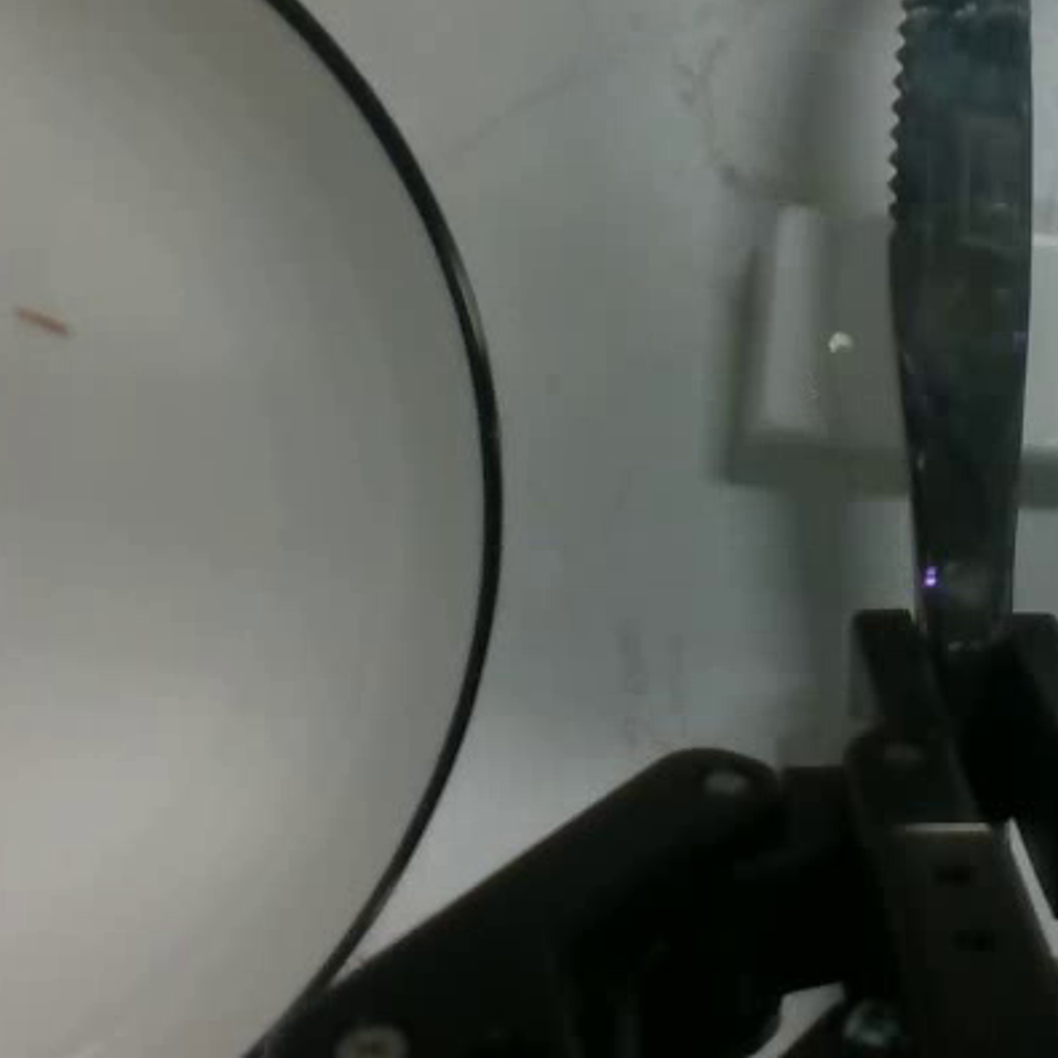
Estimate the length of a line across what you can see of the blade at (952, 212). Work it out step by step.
Real size ≈ 1.4 cm
Edges: (893, 212), (1029, 212)
Size in pixels = 1029 - 893 = 136 px
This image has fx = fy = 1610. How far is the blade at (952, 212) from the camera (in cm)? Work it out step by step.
Depth = focal length × real size / size in pixels = 1610 × 1.4 / 136 = 16.6 cm
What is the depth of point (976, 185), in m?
0.17
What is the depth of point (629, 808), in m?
0.13
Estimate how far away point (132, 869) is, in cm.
21.8
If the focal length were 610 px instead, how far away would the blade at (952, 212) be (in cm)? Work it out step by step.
Depth = focal length × real size / size in pixels = 610 × 1.4 / 136 = 6.3 cm
